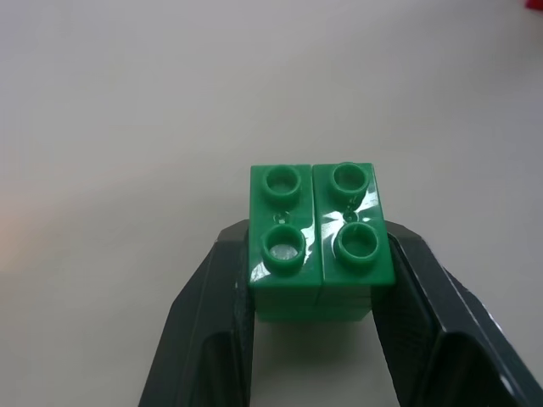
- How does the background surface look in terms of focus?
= The pale background surface looks plain and soft, with little sharp detail.
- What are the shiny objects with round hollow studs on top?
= Toy building bricks
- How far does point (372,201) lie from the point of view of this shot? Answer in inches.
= 3.2
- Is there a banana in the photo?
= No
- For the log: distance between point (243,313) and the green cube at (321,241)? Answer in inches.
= 0.9
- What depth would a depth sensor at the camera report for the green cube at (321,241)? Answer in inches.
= 3.0
